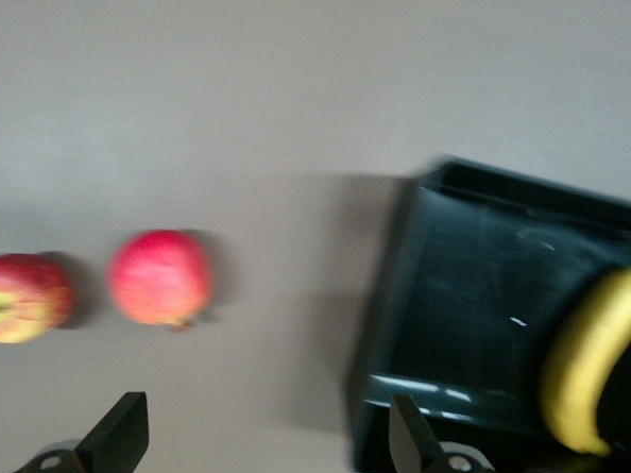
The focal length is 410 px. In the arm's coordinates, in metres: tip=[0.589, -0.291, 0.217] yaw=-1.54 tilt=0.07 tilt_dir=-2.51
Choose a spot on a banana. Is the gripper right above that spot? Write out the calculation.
Banana: pixel (589, 367)
Spot straight below the gripper: (274, 293)
Offset right in the picture ≈ 0.277 m
Offset up in the picture ≈ -0.068 m
Picture right, in the arm's axes = (cos(yaw), sin(yaw)) = (cos(-1.54), sin(-1.54)) = (0.031, -1.000)
Picture up, in the arm's axes = (-sin(yaw), cos(yaw)) = (1.000, 0.031)
Move = offset right · picture right + offset up · picture up = 0.277 · (0.031, -1.000) + (-0.068) · (1.000, 0.031) = (-0.059, -0.279) m
New position = tip + move = (0.589, -0.291) + (-0.059, -0.279) = (0.530, -0.570) m
Length of the move = √((-0.059)² + (-0.279)²) = 0.285 m
Lined up (within 0.02 m)? 0.285 ≥ 0.02, so no
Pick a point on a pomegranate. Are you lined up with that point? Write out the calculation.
Pomegranate: pixel (160, 276)
Spot straight below the gripper: (274, 293)
Offset right in the picture ≈ -0.083 m
Offset up in the picture ≈ 0.031 m
Picture right, in the arm's axes = (cos(yaw), sin(yaw)) = (cos(-1.54), sin(-1.54)) = (0.031, -1.000)
Picture up, in the arm's axes = (-sin(yaw), cos(yaw)) = (1.000, 0.031)
Move = offset right · picture right + offset up · picture up = -0.083 · (0.031, -1.000) + 0.031 · (1.000, 0.031) = (0.028, 0.084) m
New position = tip + move = (0.589, -0.291) + (0.028, 0.084) = (0.617, -0.207) m
Length of the move = √(0.028² + 0.084²) = 0.089 m
Lined up (within 0.02 m)? 0.089 ≥ 0.02, so no
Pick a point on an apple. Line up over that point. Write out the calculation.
Apple: pixel (14, 299)
Spot straight below the gripper: (274, 293)
Offset right in the picture ≈ -0.200 m
Offset up in the picture ≈ 0.015 m
Picture right, in the arm's axes = (cos(yaw), sin(yaw)) = (cos(-1.54), sin(-1.54)) = (0.031, -1.000)
Picture up, in the arm's axes = (-sin(yaw), cos(yaw)) = (1.000, 0.031)
Move = offset right · picture right + offset up · picture up = -0.200 · (0.031, -1.000) + 0.015 · (1.000, 0.031) = (0.009, 0.200) m
New position = tip + move = (0.589, -0.291) + (0.009, 0.200) = (0.598, -0.091) m
Length of the move = √(0.009² + 0.200²) = 0.200 m
Lined up before the move (within 0.02 m)? 0.200 ≥ 0.02, so no
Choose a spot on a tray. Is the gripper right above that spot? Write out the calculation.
Tray: pixel (450, 320)
Spot straight below the gripper: (274, 293)
Offset right in the picture ≈ 0.168 m
Offset up in the picture ≈ -0.032 m
Picture right, in the arm's axes = (cos(yaw), sin(yaw)) = (cos(-1.54), sin(-1.54)) = (0.031, -1.000)
Picture up, in the arm's axes = (-sin(yaw), cos(yaw)) = (1.000, 0.031)
Move = offset right · picture right + offset up · picture up = 0.168 · (0.031, -1.000) + (-0.032) · (1.000, 0.031) = (-0.027, -0.169) m
New position = tip + move = (0.589, -0.291) + (-0.027, -0.169) = (0.562, -0.460) m
Length of the move = √((-0.027)² + (-0.169)²) = 0.171 m
Lined up (within 0.02 m)? 0.171 ≥ 0.02, so no
